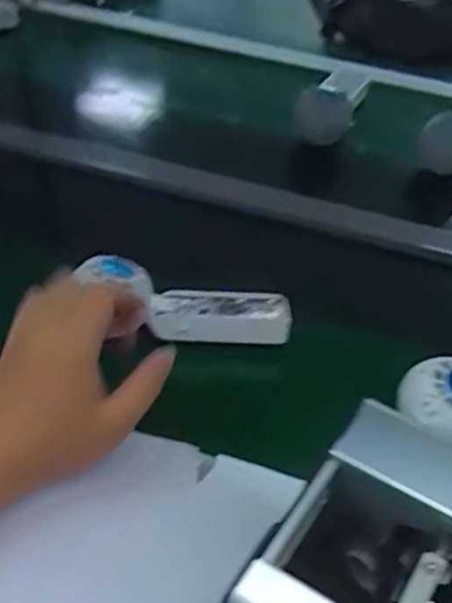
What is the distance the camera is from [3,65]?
1.09m

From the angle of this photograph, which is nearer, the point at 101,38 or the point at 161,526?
the point at 161,526

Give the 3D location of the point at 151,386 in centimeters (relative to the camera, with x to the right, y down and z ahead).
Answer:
(-4.6, 5.6, 41.5)

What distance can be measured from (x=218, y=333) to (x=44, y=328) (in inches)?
6.41

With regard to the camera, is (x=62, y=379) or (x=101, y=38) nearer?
(x=62, y=379)

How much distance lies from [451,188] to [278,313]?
0.37 m

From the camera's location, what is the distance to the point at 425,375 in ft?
1.49

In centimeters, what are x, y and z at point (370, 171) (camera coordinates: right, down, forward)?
(17.4, -14.9, 81.8)

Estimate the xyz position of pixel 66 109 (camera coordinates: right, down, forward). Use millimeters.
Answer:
(-268, -316, 1209)

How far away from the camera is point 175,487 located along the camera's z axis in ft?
1.40

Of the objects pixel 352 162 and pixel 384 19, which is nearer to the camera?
pixel 352 162

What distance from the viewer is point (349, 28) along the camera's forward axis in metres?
1.10

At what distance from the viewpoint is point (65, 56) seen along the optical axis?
1.15 m

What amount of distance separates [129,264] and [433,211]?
0.44 m

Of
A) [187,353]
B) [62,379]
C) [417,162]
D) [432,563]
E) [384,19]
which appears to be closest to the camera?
[432,563]

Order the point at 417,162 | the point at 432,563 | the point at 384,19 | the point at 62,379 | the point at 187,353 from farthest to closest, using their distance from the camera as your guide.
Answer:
the point at 384,19
the point at 417,162
the point at 187,353
the point at 62,379
the point at 432,563

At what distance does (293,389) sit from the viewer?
1.880 ft

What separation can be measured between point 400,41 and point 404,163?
0.40m

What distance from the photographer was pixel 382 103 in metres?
0.91

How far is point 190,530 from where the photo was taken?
413 mm

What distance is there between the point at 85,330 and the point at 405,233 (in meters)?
0.45

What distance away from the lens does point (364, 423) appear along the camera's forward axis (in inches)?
11.48

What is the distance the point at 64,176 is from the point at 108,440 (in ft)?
1.58
